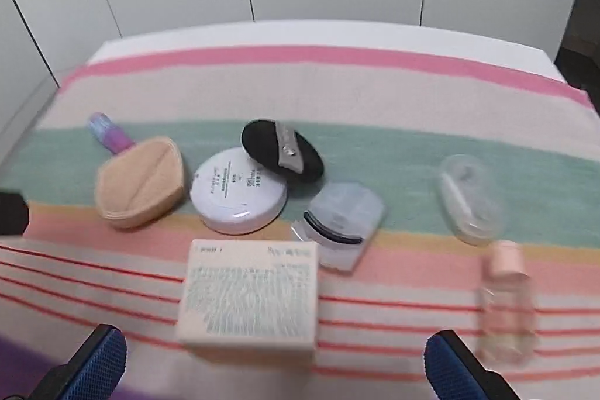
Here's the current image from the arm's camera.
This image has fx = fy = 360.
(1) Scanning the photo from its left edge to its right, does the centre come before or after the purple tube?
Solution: After
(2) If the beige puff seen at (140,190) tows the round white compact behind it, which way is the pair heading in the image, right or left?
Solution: Left
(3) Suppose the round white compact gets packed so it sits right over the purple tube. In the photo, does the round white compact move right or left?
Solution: Left
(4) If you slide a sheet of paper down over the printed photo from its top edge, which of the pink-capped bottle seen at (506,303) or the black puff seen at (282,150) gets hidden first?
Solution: The black puff
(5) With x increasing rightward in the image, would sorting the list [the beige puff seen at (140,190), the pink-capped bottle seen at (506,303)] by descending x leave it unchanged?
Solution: No
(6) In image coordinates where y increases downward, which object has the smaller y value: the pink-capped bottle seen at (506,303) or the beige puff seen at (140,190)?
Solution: The beige puff
